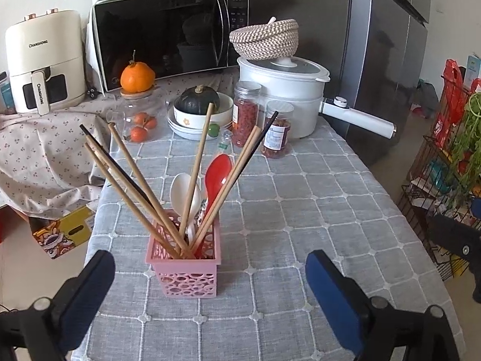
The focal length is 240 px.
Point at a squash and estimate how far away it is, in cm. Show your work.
Location: (195, 100)
Edge pixels: (178, 97), (219, 102)
Span in the image = √((219 − 178)² + (102 − 97)²) = 41 px
Physical span ≈ 9.8 cm
Depth = focal length × physical span ÷ span in the image = 240 × 9.8 ÷ 41 = 57.4 cm
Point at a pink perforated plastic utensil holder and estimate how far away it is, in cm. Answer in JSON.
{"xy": [181, 278], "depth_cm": 25.8}
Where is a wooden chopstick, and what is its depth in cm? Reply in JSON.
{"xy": [101, 165], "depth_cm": 21.4}
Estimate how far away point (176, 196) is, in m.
0.27
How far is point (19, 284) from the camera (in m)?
0.56
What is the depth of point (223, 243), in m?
0.36
